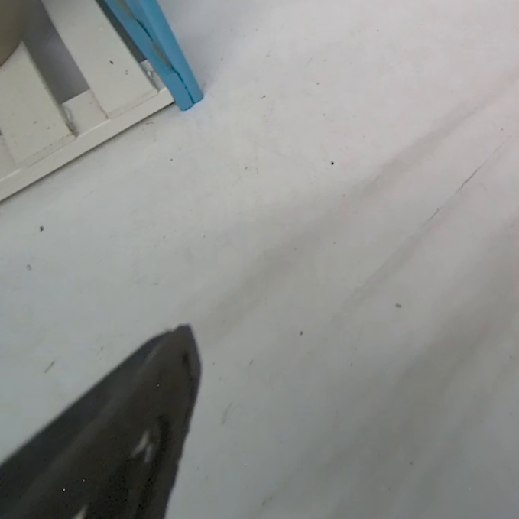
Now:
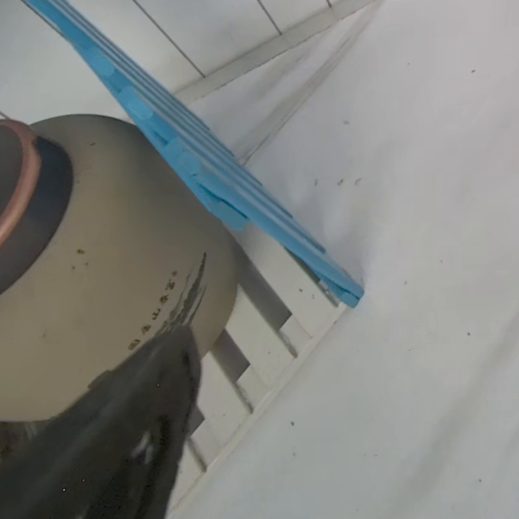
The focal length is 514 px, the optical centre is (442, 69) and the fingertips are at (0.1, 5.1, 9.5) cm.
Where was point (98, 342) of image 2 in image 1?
out of view
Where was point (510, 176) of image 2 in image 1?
[427, 17]
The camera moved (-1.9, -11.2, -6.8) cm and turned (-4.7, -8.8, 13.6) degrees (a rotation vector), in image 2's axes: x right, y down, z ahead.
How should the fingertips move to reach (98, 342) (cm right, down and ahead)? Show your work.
Match in image 1: out of view, so can't triangulate
Depth ≈ 20.6 cm
Right of the camera ≈ -13.8 cm
Down from the camera ≈ 10.2 cm
From the fingertips = (right, down, depth) − fingertips = (-13.8, 10.2, 20.6) − (0.1, 5.1, 9.5) = (-13.9, 5.1, 11.1) cm
Between the fingers? no
